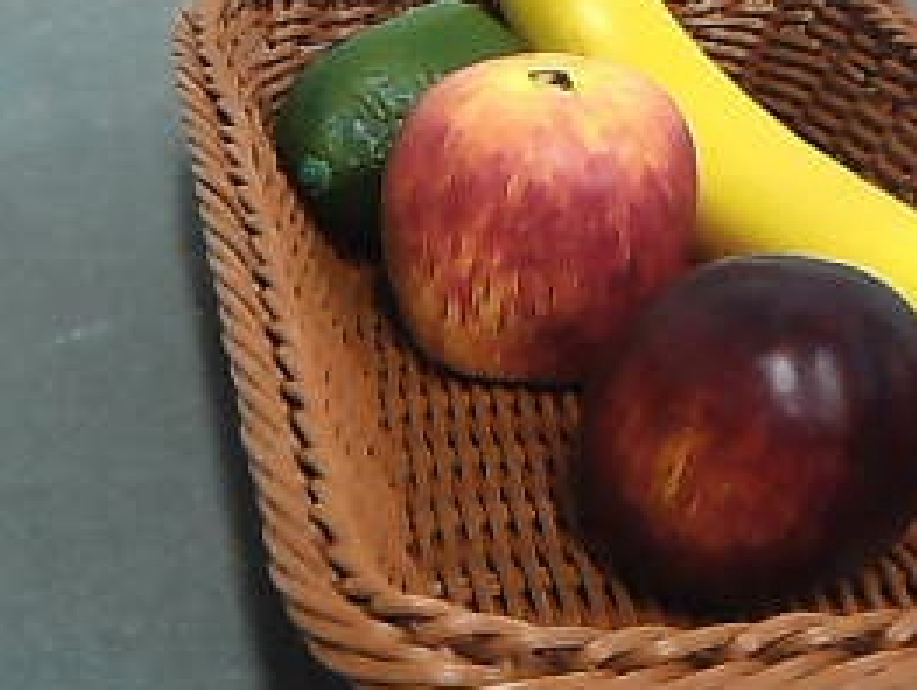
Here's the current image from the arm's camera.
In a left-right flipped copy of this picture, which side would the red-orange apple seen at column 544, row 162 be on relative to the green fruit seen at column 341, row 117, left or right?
left

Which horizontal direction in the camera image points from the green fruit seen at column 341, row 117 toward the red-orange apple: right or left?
right

